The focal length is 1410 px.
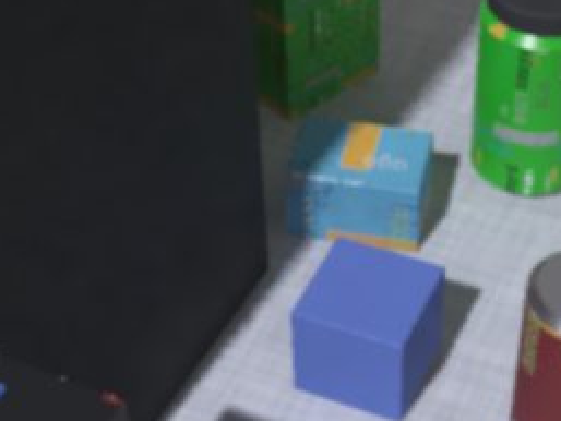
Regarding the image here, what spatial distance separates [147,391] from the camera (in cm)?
67.8

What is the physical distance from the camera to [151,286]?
648 mm

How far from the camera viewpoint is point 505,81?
754 millimetres

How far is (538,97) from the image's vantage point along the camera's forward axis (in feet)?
2.465

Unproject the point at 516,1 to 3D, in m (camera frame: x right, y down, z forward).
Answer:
(0.122, -0.109, 0.729)

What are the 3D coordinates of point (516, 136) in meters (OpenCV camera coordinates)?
(0.130, -0.041, 0.773)

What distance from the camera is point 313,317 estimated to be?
668 millimetres

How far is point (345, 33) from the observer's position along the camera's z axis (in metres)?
0.854

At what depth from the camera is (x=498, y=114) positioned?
771 mm

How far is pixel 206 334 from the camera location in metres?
0.722

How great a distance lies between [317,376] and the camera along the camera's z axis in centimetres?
69.5
